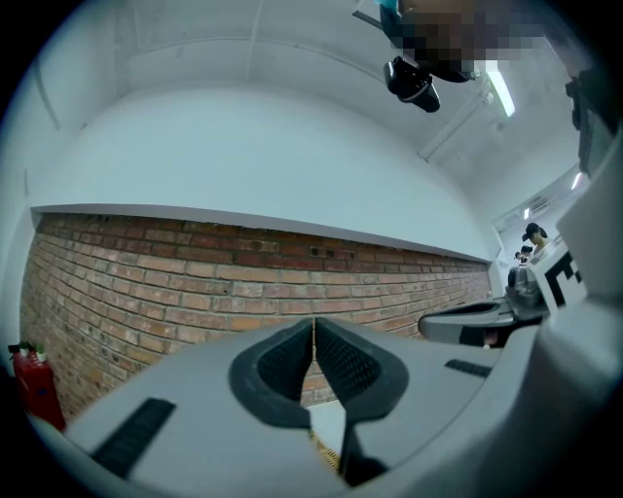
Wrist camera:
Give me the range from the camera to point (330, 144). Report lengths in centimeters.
Depth: 77.6 centimeters.
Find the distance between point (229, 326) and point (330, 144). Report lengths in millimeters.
They're about 1028 millimeters apart.
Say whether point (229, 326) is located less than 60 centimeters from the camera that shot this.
yes
